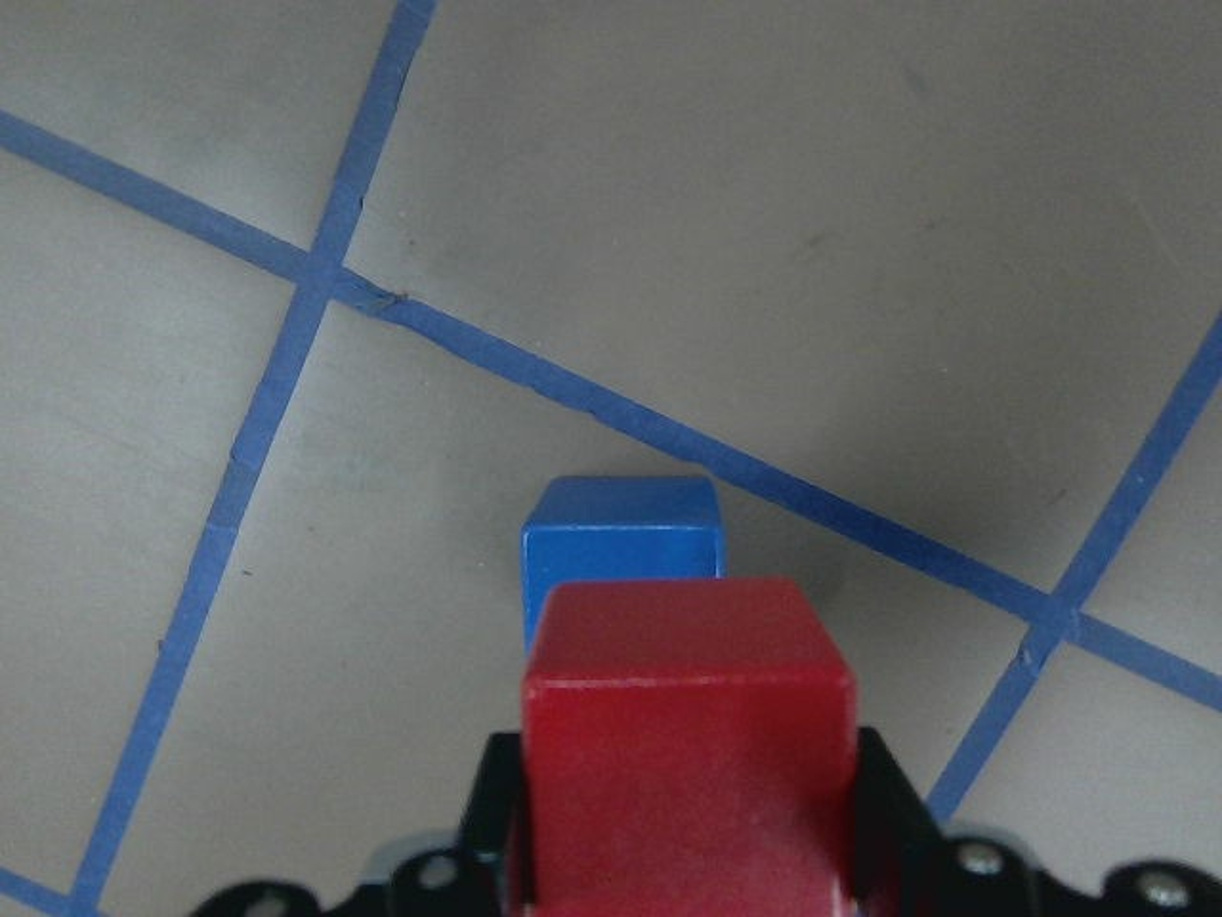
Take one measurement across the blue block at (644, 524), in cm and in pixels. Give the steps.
Physical span ≈ 5.7 cm
Edge pixels: (519, 574), (716, 496)
Span in pixels = √((716 − 519)² + (574 − 496)²) = 212 px
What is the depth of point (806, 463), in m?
0.255
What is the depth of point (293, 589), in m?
0.274
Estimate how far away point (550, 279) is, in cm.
24.9
